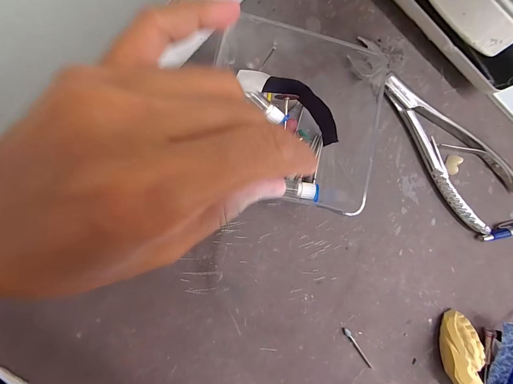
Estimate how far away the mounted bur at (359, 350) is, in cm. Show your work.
Endpoints: (342, 327), (372, 368)
Physical size: about 4.2 cm
Apparent size = sqrt((372 - 342)^2 + (368 - 327)^2) = 51 px
Focal length: about 250 px
Distance from the camera = focal length * physical size / apparent size = 250 * 4.2 / 51 = 20.6 cm
